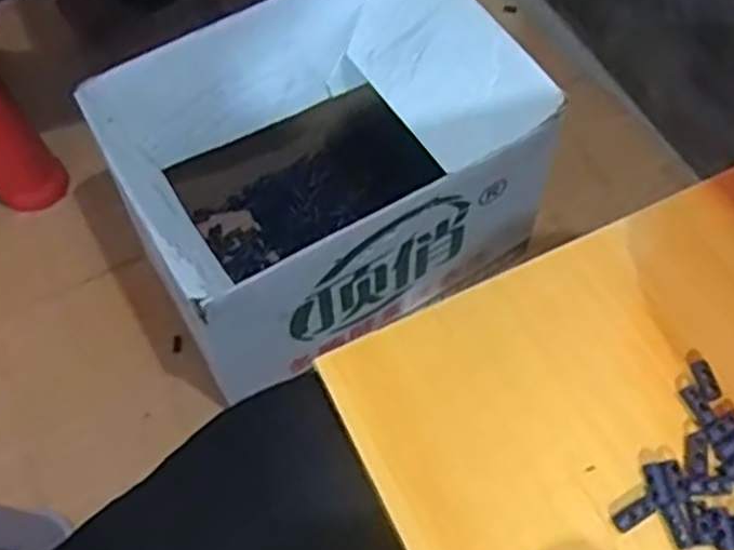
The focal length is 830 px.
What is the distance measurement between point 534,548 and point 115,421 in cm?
69.7

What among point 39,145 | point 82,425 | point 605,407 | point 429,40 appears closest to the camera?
point 605,407

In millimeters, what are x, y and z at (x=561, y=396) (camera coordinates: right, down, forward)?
(90, 56, 389)

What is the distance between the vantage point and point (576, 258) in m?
0.420

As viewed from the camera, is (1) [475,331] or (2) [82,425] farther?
(2) [82,425]

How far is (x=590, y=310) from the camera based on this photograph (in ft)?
1.338

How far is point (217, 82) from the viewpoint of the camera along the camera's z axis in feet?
2.853

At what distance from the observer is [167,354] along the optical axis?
0.970 meters

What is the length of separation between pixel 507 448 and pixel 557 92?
1.536ft

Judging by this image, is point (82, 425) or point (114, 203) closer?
point (82, 425)

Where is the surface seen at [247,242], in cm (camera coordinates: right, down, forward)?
(-14.7, -4.0, 101.9)

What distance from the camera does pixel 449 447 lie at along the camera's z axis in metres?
0.380

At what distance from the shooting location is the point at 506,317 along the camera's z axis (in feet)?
1.335

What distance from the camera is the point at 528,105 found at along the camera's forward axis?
2.524 ft

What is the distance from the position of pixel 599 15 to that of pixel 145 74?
2.031 feet

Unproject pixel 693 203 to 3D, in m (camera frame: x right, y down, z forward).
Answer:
(0.167, -0.037, 0.430)

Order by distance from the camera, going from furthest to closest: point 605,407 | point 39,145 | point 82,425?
1. point 39,145
2. point 82,425
3. point 605,407

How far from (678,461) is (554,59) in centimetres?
86.0

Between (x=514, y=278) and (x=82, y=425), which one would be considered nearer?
(x=514, y=278)

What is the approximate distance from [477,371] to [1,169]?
0.841 metres

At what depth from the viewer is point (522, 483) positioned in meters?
0.370

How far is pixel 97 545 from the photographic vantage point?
0.390m

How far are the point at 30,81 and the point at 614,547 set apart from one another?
139.8 centimetres
